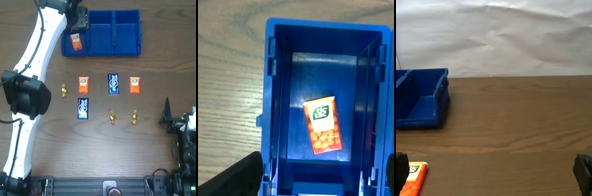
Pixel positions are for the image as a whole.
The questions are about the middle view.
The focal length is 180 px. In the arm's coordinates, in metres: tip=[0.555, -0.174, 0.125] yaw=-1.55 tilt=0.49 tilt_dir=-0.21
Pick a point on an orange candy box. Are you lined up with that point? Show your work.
Orange candy box: at (324, 124)
Where the gripper would land: (316, 131)
Offset right in the image ≈ 0.008 m
Offset up in the image ≈ 0.007 m
Image right, in the arm's axes = (cos(yaw), sin(yaw)) = (cos(-1.55), sin(-1.55)) = (0.021, -1.000)
Image up, in the arm's axes = (-sin(yaw), cos(yaw)) = (1.000, 0.021)
Move = offset right × image right + offset up × image up = 0.008 × (0.021, -1.000) + 0.007 × (1.000, 0.021) = (0.007, -0.008) m
Target = tip + move = (0.555, -0.174) + (0.007, -0.008) = (0.562, -0.182) m
Length of the move = √(0.007² + (-0.008)²) = 0.011 m
Lined up (within 0.02 m)? 0.011 < 0.02, so yes
